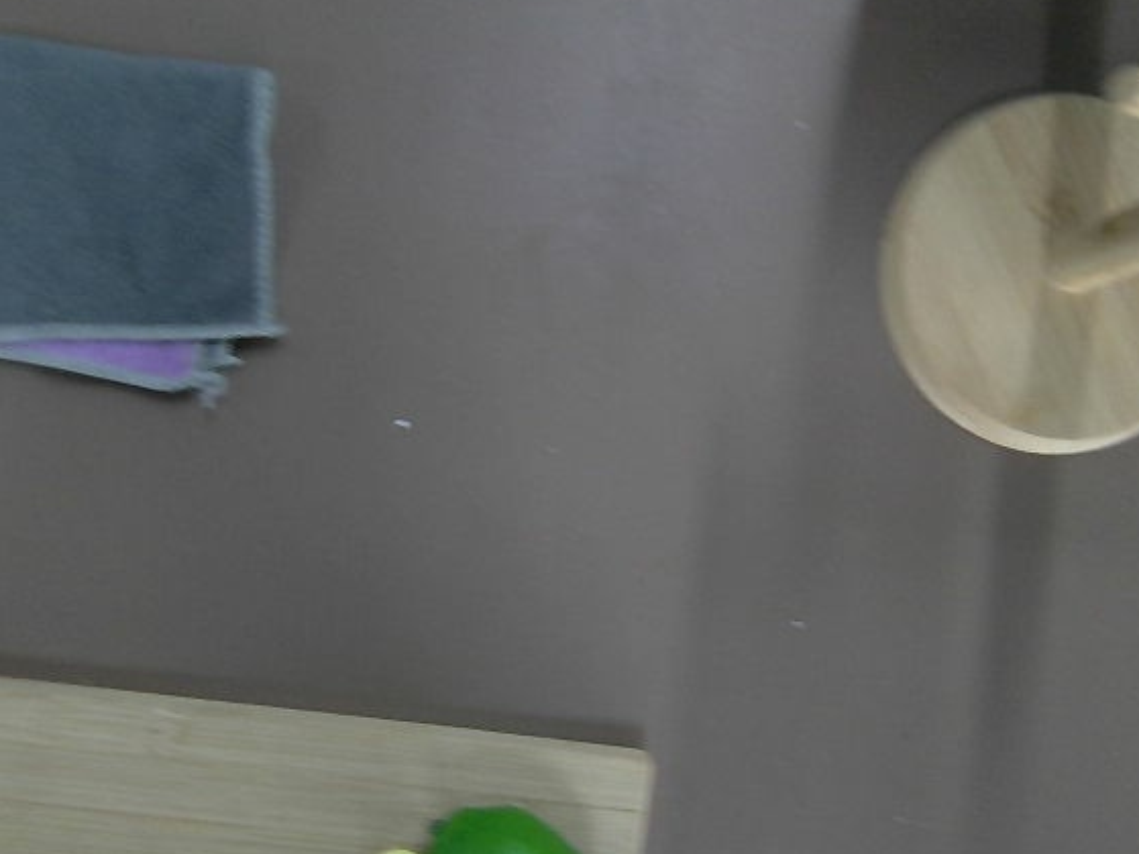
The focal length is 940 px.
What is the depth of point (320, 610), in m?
0.37
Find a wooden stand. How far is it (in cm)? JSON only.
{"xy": [1042, 265], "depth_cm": 37.9}
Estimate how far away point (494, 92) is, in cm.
38.2
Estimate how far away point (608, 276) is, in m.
0.38
